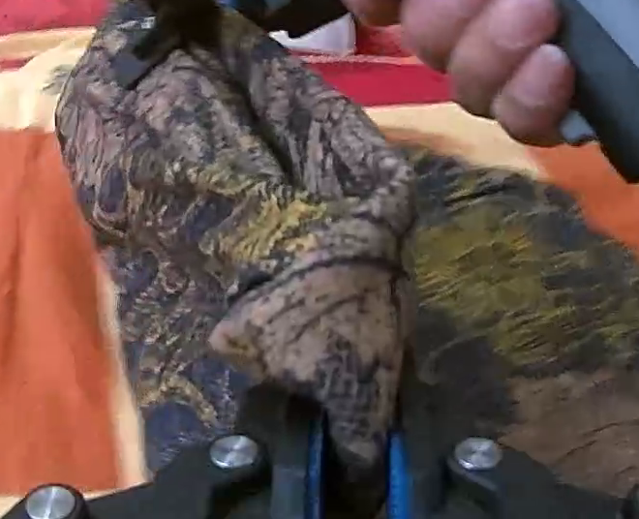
Does the spot at x=5, y=483 lie beyond 20 inches of the camera? Yes or no? Answer: no
Okay, the spot at x=448, y=124 versus the spot at x=27, y=4: which one's closer to the camera? Answer: The spot at x=448, y=124, it seems.
How far into the scene is the spot at x=335, y=441, counting from the camera (inches)? Answer: It's 3.7 inches away.
Looking at this photo, what's the depth of the spot at x=260, y=342 (inches)? Answer: 3.9 inches or so.
Report the depth value at the spot at x=215, y=484. (Unit: inches) Answer: Close to 3.0 inches.
distance camera the spot at x=352, y=289
(Unit: inches) Answer: About 4.1 inches from the camera.
Could you tell me how far apart the spot at x=5, y=483 and the spot at x=260, y=342 really are (inches)? Answer: Estimated: 7.5 inches.
